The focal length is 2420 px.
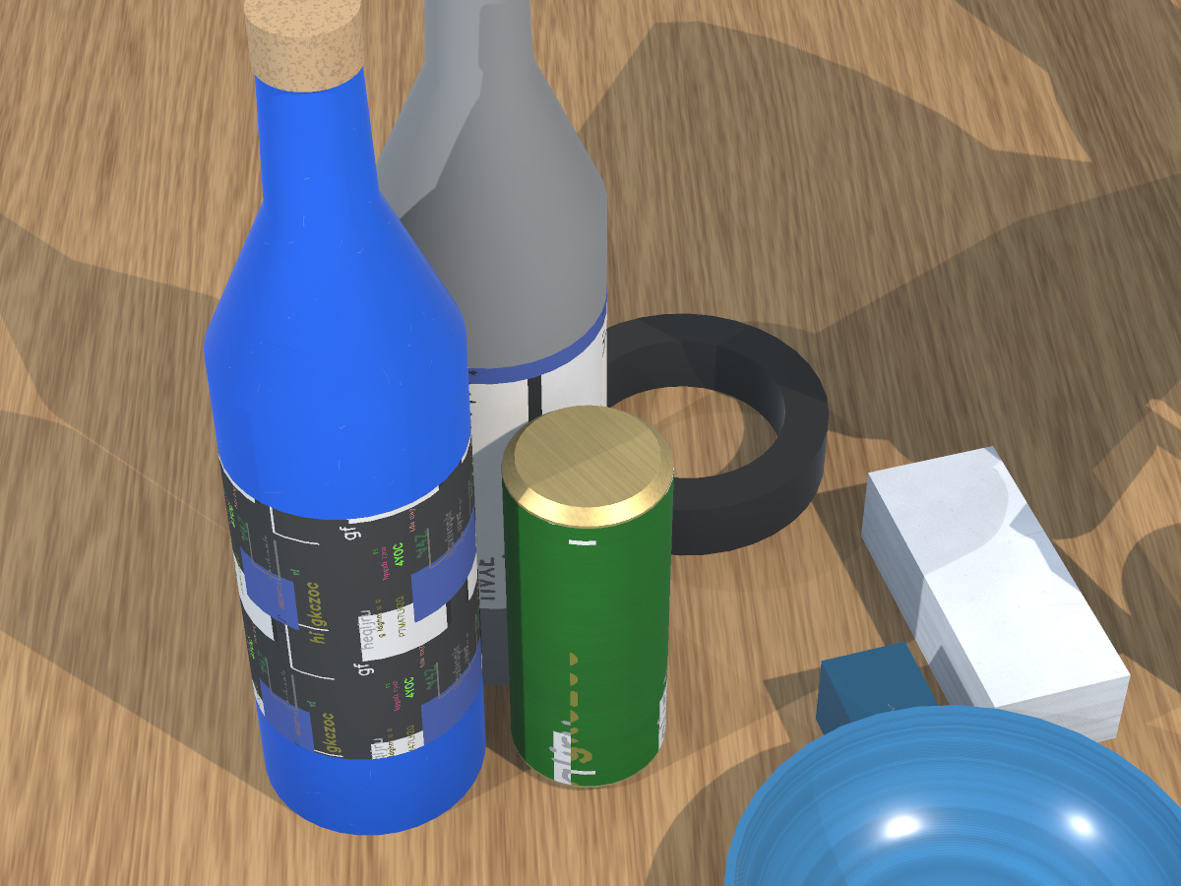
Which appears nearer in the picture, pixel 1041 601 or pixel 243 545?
pixel 243 545

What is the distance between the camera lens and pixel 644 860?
2.615 ft

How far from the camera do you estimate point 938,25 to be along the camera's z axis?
3.754 ft

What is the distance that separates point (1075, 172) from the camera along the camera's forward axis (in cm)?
106.2

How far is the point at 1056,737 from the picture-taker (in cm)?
78.6

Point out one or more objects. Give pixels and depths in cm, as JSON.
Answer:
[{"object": "block", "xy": [991, 594], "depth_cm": 83.8}]

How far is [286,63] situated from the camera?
61.8cm

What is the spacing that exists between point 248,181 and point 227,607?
251 mm

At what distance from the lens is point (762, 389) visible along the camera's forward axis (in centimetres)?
94.2

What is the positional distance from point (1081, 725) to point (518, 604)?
0.20 meters

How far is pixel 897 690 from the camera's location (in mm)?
810

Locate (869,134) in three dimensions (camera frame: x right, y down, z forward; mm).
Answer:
(125, -138, 1083)

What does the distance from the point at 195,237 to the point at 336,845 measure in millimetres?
328

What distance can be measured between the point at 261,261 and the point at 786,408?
0.30m

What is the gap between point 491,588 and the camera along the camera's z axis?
32.14 inches

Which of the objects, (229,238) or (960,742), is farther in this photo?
(229,238)

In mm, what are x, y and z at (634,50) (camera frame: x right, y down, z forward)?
(20, -183, 1129)
